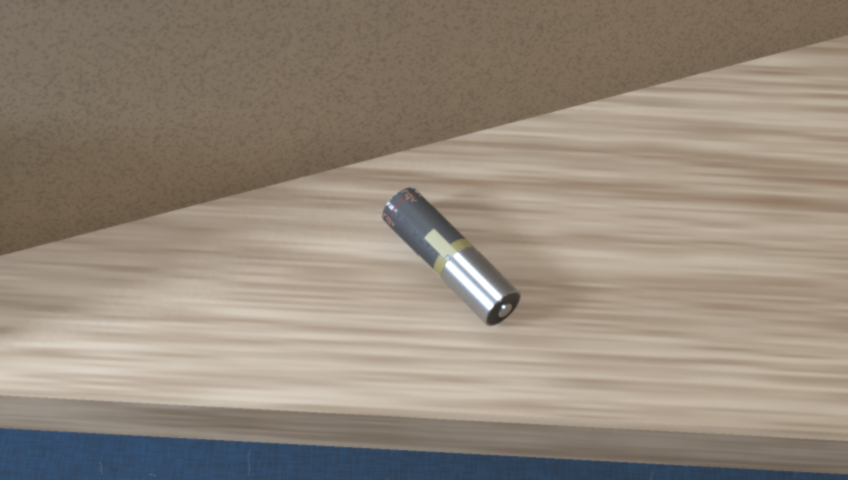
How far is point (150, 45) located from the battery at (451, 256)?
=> About 14.1 cm, straight-line.
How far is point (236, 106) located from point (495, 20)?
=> About 10.7 cm, straight-line.
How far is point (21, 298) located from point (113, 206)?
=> About 5.1 cm, straight-line.
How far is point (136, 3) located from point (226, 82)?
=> About 5.9 cm, straight-line.
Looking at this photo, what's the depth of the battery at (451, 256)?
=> The camera is 63.6 cm from the battery at (451, 256).
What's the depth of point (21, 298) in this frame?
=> That's 64.4 cm.
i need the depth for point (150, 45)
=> Somewhere near 59.1 cm.
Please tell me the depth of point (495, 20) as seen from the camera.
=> 64.3 cm from the camera.
